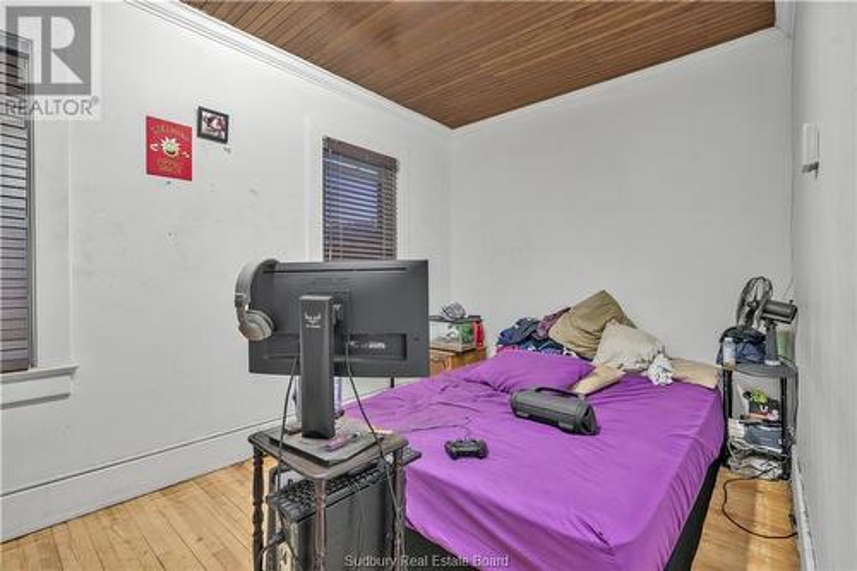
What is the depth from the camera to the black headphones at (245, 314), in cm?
126.9
